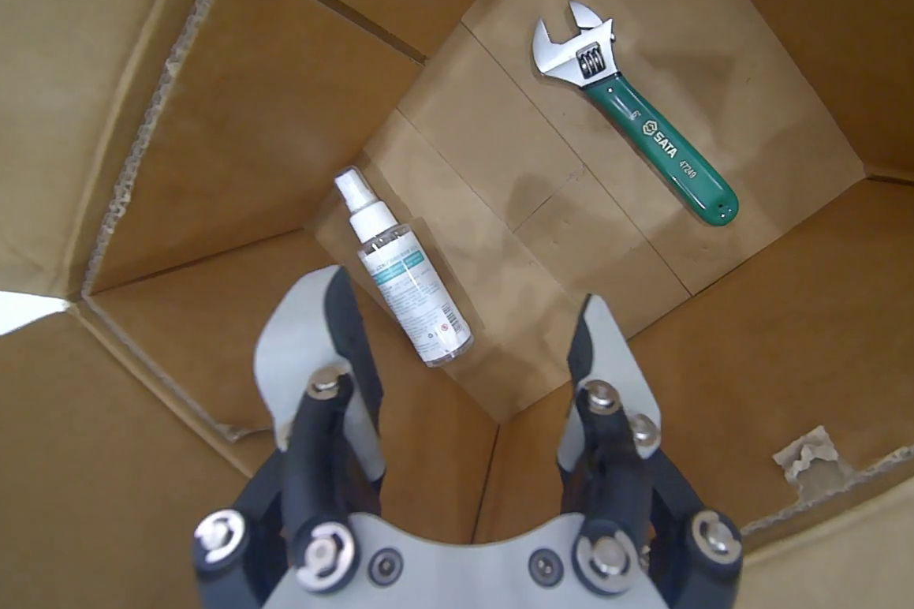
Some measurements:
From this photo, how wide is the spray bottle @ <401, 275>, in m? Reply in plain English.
In reality, the spray bottle @ <401, 275> is 0.037m wide.
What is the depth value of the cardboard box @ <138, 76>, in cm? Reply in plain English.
Along the camera's viewing axis, the cardboard box @ <138, 76> is 10.4cm out.
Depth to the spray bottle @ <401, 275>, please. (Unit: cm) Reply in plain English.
The spray bottle @ <401, 275> has a depth from the camera of 24.2cm.
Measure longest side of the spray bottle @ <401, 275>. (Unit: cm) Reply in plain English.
The true length of the spray bottle @ <401, 275>, not its pixel size, is 14.0cm.
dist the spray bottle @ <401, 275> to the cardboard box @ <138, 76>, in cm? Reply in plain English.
The direct distance between the spray bottle @ <401, 275> and the cardboard box @ <138, 76> works out to 15.6cm.
